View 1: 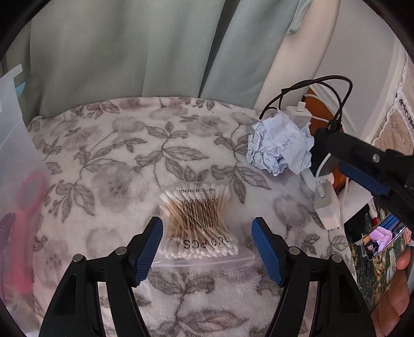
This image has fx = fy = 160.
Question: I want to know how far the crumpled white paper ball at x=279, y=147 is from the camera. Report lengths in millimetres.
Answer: 159

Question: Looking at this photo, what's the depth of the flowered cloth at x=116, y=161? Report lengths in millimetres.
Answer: 179

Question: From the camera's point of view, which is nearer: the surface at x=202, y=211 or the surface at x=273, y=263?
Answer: surface at x=273, y=263

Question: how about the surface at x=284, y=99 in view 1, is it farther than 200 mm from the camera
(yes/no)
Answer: yes

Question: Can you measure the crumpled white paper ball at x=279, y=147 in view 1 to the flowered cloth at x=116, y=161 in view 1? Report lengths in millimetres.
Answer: 195

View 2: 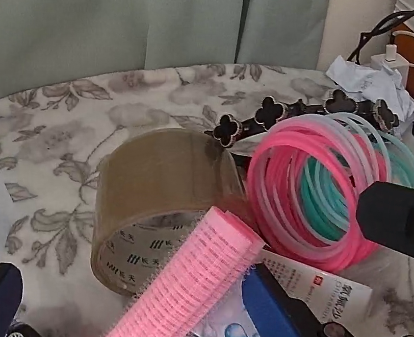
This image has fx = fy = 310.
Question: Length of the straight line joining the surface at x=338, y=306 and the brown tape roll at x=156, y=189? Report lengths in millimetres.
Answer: 88

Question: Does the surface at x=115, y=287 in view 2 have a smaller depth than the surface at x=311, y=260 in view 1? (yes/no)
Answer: no

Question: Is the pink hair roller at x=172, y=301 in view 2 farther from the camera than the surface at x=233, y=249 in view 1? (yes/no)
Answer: no

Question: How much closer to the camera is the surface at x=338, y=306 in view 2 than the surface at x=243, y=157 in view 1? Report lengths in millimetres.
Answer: 117

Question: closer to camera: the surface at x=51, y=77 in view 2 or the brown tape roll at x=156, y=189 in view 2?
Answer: brown tape roll at x=156, y=189 in view 2

